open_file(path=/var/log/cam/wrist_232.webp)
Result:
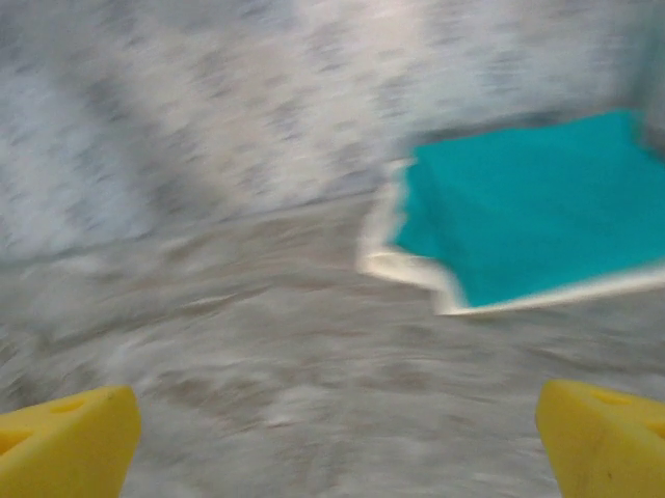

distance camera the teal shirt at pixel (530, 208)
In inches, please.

14.3

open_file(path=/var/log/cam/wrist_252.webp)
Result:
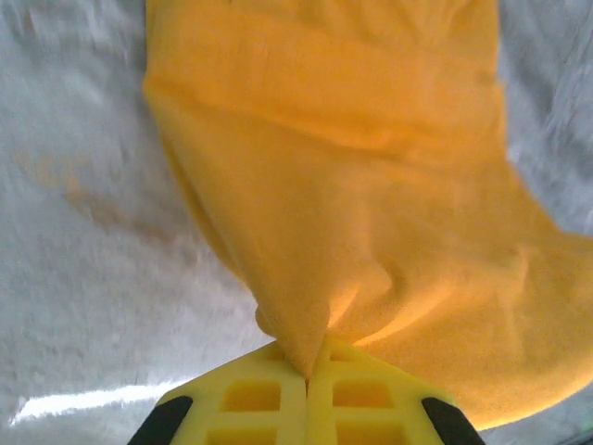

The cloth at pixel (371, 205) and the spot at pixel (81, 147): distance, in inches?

6.2

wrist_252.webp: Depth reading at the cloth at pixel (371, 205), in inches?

8.9

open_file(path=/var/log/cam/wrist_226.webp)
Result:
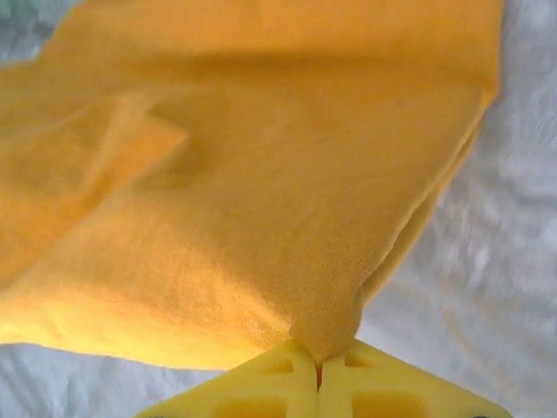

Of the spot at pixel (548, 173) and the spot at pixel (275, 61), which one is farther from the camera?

spot at pixel (275, 61)

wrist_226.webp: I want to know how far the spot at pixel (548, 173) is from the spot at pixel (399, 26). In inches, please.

3.5

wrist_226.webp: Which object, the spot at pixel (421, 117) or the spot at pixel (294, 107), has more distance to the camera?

spot at pixel (294, 107)

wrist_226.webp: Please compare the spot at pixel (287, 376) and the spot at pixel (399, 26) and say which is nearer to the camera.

spot at pixel (287, 376)

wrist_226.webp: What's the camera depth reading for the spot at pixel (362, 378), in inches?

2.9

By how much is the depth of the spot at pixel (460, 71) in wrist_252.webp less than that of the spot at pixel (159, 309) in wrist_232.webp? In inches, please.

5.5

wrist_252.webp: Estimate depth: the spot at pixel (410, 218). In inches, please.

9.5

